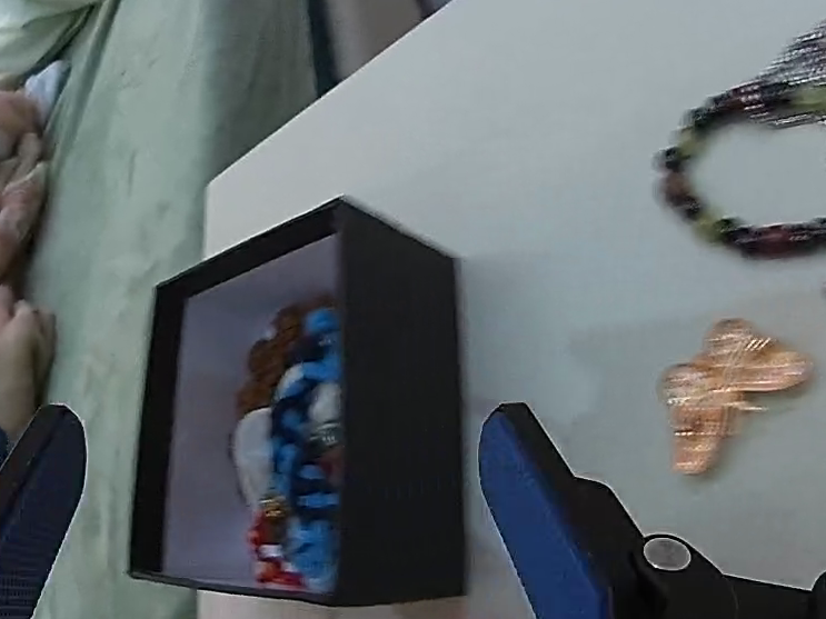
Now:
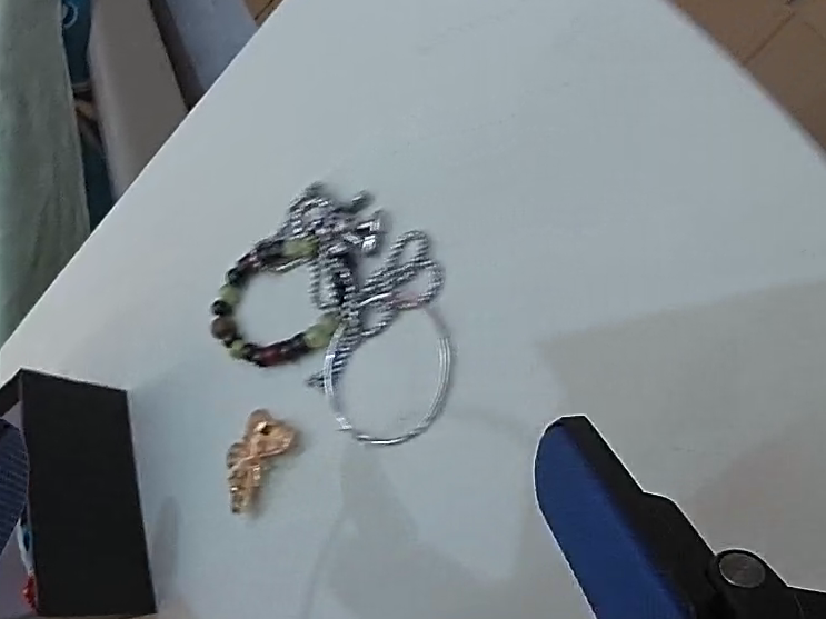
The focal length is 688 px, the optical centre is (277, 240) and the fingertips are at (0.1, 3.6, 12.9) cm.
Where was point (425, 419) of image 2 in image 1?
out of view
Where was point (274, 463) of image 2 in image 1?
[760, 403]
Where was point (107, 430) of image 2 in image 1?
[431, 307]
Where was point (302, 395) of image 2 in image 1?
[815, 307]
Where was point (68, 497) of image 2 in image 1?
[385, 401]
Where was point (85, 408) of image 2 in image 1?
[406, 269]
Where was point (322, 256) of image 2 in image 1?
out of view
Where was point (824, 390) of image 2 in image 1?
out of view
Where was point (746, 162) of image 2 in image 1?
out of view
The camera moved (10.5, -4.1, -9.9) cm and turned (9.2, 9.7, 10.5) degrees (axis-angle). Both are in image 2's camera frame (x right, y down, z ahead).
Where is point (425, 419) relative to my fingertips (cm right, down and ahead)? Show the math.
Match in image 1: out of view, so can't triangulate
Depth by eye ≈ 20.7 cm
Right of the camera ≈ 4.6 cm
Down from the camera ≈ 5.6 cm
From the fingertips = (right, down, depth) - fingertips = (4.6, 5.6, 20.7) - (0.1, 3.6, 12.9) = (4.5, 2.0, 7.8) cm
If I closed now, would that point be between the fingertips? no
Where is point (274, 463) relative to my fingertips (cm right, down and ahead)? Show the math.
Match in image 1: (760, 403)
Lens distortion: too large to triangulate
Depth by eye ≈ 25.0 cm
Right of the camera ≈ -0.1 cm
Down from the camera ≈ 8.5 cm
From the fingertips = (right, down, depth) - fingertips = (-0.1, 8.5, 25.0) - (0.1, 3.6, 12.9) = (-0.2, 4.9, 12.1) cm
If I closed now, would that point be between the fingertips? no
